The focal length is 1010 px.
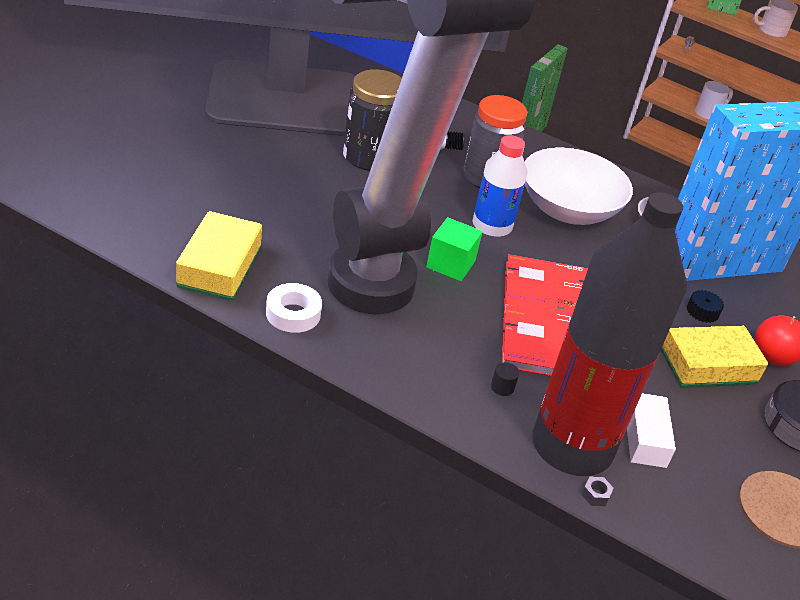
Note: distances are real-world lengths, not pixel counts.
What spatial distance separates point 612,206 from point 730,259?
0.562 feet

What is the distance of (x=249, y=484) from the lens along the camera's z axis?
6.257 feet

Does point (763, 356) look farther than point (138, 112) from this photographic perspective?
No

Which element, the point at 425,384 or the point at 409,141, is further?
the point at 425,384

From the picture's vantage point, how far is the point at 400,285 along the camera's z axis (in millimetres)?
1156

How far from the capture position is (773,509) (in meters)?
1.024

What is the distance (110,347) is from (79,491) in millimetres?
374

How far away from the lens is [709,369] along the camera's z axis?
113.0 centimetres

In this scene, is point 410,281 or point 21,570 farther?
point 21,570

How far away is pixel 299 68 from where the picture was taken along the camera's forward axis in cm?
146.4

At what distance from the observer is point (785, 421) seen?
1.085 metres

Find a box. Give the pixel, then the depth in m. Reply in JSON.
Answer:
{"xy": [651, 432], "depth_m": 1.043}

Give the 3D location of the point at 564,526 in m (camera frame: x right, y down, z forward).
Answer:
(0.163, 0.225, 1.004)

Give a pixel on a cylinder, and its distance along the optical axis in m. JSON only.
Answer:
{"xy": [505, 379], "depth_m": 1.080}

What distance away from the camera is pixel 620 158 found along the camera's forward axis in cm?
297.2

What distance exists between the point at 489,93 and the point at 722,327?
2088 millimetres

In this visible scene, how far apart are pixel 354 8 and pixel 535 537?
1.041m

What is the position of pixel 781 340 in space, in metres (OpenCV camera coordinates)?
(0.437, 0.046, 1.161)

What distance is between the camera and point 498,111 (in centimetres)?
132.4
